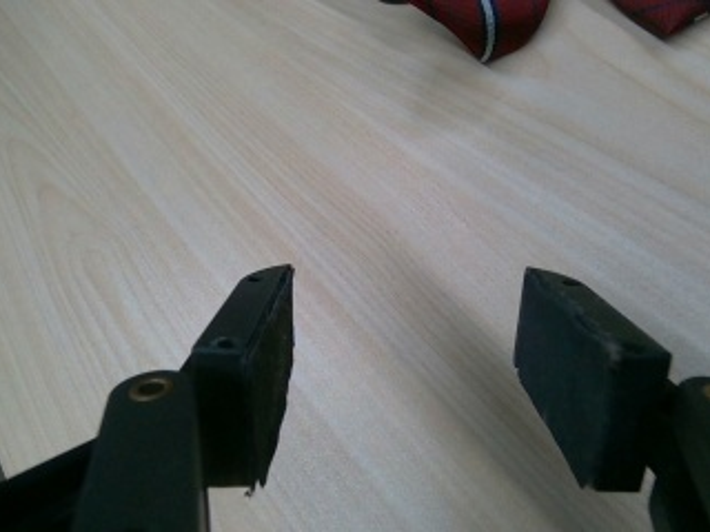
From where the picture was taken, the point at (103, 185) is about 8.3 in away.
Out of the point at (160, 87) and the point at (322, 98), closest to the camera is the point at (322, 98).
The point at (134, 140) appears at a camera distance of 8.4 in.
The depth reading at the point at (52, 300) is 7.9 in.
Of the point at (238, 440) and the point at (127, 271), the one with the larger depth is the point at (127, 271).
